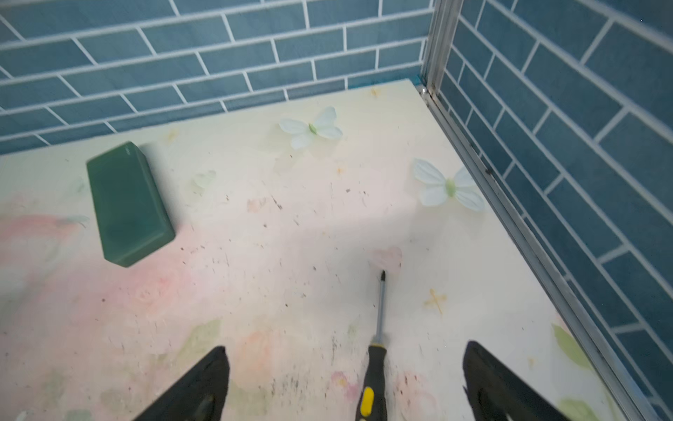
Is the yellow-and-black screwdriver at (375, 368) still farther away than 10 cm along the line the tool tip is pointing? No.
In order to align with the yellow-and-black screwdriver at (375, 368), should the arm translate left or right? Right.
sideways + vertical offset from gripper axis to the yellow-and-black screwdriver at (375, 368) Right 3.1 cm / down 13.1 cm.
